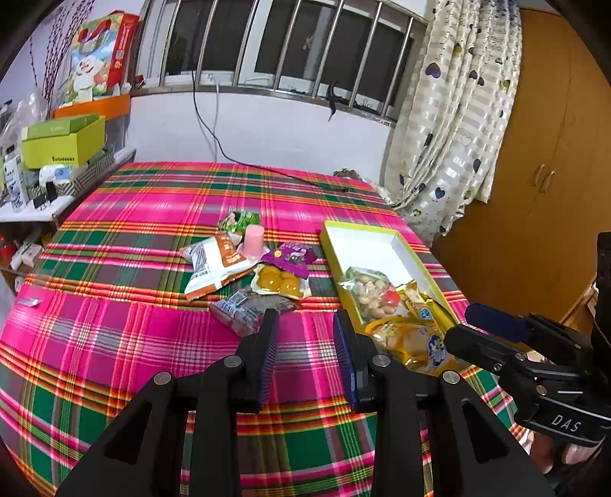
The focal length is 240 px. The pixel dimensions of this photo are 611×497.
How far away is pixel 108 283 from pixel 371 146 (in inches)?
36.12

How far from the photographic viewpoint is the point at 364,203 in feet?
1.875

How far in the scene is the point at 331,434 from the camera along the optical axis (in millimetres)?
167

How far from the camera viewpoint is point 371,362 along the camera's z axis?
77 millimetres

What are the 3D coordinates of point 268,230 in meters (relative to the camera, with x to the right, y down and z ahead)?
(-0.058, -0.043, 0.382)

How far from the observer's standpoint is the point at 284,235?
1.253 feet

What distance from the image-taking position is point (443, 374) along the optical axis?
0.064 metres

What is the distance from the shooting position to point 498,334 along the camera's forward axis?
0.124m

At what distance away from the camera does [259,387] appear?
0.071 m

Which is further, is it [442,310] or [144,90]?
[144,90]

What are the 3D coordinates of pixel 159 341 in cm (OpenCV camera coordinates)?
(-14.6, 8.6, 19.5)

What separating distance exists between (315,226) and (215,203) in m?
0.194

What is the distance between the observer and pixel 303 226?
416 mm

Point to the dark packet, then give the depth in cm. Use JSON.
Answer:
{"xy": [244, 310], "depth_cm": 22.1}

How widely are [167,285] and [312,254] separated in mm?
193

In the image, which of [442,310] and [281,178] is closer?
[442,310]

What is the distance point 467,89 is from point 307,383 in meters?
1.032

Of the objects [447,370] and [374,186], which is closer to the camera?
[447,370]
